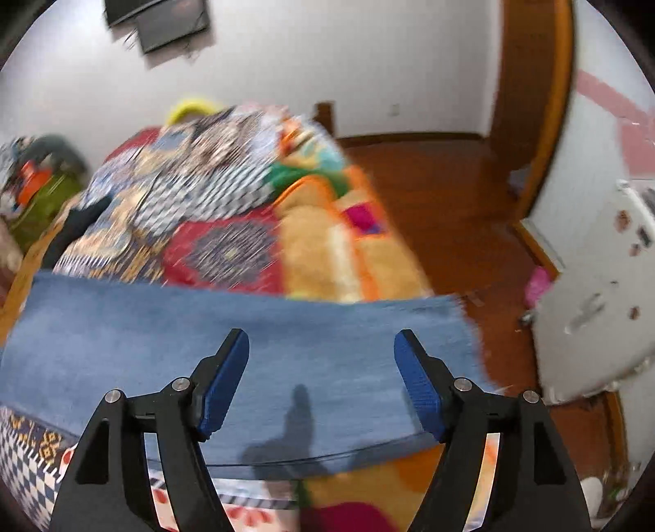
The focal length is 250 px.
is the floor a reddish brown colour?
yes, it's reddish brown
What's the camera depth reading for pixel (450, 229)?
101.2 centimeters
How far apart are pixel (357, 327) and the jeans seen at (285, 361) in real space, point to point?
6.8 centimeters
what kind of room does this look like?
it looks like a bedroom with pale walls.
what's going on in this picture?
two black gripper fingers with blue pads reach toward a folded piece of blue denim laid across a colourful patchwork bed cover.
